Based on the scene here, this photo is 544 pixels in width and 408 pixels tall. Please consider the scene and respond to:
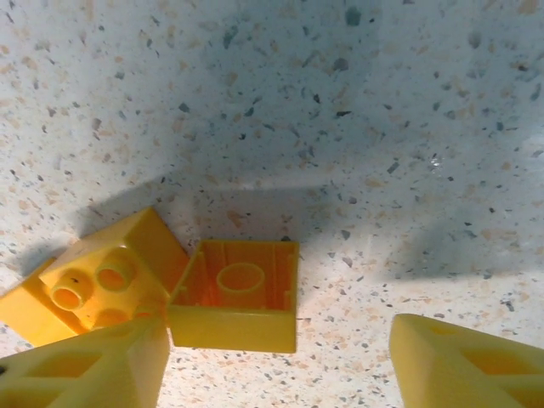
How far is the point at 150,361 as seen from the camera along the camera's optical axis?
0.082 metres

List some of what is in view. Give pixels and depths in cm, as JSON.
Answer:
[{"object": "studs-up brick", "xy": [94, 285], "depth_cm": 9.3}, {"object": "upturned orange brick", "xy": [236, 293], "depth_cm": 8.7}]

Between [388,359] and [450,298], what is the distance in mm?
34

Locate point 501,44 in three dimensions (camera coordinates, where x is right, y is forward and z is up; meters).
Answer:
(0.052, 0.075, 0.037)

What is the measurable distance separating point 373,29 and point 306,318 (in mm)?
91

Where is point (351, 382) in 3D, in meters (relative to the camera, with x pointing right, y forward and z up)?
(0.031, 0.131, -0.070)

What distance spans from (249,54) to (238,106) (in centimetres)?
1.3

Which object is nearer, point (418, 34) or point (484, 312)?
point (418, 34)

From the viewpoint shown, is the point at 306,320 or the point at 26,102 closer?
the point at 26,102

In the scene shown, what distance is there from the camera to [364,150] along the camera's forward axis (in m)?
0.088

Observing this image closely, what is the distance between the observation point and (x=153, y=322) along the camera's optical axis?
0.277 ft

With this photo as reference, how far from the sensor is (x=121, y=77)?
8.5 centimetres

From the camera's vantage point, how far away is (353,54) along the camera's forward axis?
0.078 m

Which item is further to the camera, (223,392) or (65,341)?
(223,392)

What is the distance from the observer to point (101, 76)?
0.086 m

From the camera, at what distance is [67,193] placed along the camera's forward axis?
10.3 cm

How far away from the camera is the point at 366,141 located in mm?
87

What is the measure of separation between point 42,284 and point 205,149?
70mm
